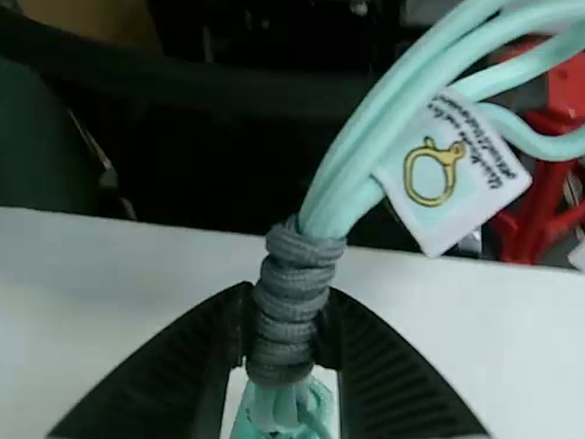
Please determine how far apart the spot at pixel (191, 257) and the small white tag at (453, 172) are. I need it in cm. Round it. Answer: 40 cm.
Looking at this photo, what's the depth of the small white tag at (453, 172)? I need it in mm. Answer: 125 mm.
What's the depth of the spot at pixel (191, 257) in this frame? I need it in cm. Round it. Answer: 50 cm.
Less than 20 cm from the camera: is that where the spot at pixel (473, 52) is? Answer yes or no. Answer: Yes.
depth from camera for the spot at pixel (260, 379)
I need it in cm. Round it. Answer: 13 cm.
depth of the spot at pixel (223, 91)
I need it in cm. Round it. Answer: 41 cm.
